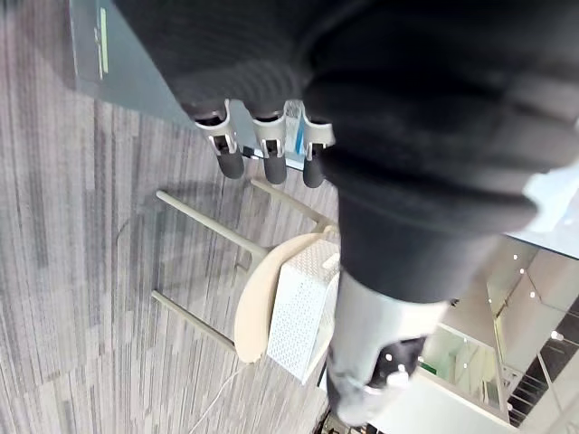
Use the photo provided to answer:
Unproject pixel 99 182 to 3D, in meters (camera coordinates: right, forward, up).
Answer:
(-0.500, 0.690, 0.109)

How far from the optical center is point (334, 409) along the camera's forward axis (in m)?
0.085

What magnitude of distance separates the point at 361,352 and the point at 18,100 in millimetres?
755

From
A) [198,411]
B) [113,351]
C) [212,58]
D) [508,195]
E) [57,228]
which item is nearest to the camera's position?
[508,195]

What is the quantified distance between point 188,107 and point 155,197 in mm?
846

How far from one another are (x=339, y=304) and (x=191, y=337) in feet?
4.366

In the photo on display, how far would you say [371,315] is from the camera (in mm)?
61

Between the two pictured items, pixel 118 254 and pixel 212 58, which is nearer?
pixel 212 58

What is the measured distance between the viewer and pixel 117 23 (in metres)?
0.391

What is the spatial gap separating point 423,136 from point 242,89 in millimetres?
53

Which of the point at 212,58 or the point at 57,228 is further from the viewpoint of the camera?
the point at 57,228

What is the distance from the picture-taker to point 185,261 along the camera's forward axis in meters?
1.016

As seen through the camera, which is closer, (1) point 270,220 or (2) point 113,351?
(2) point 113,351

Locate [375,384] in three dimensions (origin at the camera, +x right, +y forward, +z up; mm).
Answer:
(18, 63, -37)

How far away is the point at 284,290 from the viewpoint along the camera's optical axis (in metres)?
0.747

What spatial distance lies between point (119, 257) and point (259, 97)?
35.89 inches

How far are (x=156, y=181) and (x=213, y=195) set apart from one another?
8.82 inches

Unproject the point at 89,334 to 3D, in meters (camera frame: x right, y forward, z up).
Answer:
(-0.633, 0.826, -0.330)

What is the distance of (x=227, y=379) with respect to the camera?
5.492 feet

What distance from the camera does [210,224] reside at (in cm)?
74.5

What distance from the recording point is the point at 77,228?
690 mm

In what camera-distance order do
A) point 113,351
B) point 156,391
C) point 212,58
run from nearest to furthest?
point 212,58, point 113,351, point 156,391

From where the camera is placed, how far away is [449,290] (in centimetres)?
5.8
